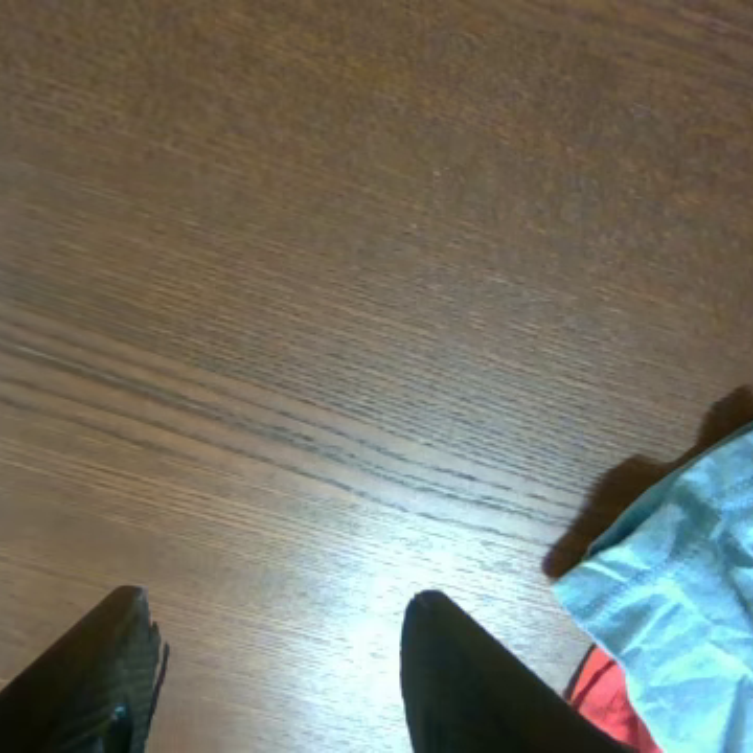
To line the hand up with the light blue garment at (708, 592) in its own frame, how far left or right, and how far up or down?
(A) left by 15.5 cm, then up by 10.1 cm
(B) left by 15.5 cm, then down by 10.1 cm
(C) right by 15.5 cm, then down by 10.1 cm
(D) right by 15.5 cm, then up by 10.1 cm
C
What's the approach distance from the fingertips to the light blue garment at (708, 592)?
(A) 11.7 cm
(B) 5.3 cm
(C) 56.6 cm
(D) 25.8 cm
A
